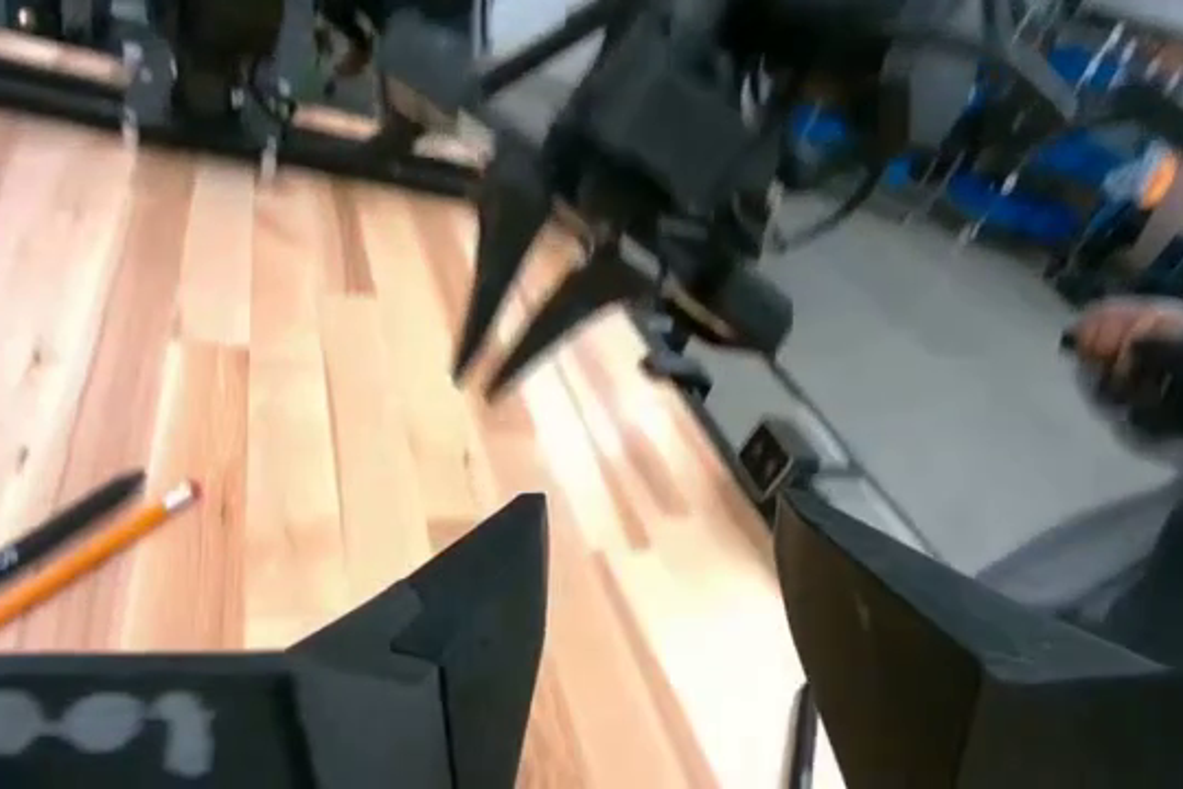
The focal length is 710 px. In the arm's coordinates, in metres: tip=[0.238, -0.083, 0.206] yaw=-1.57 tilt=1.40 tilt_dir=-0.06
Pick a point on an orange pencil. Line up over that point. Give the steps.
Orange pencil: pixel (38, 588)
Where the gripper would land: below the picture
Error right in the picture ≈ -0.177 m
Error up in the picture ≈ 0.115 m
Picture right, in the arm's axes = (cos(yaw), sin(yaw)) = (cos(-1.57), sin(-1.57)) = (0.001, -1.000)
Picture up, in the arm's axes = (-sin(yaw), cos(yaw)) = (1.000, 0.001)
Move = error right × picture right + error up × picture up = -0.177 × (0.001, -1.000) + 0.115 × (1.000, 0.001) = (0.115, 0.177) m
Goal = tip + move = (0.238, -0.083) + (0.115, 0.177) = (0.353, 0.094) m
Distance to move = √(0.115² + 0.177²) = 0.211 m
Already lined up (within 0.02 m)? 0.211 ≥ 0.02, so no
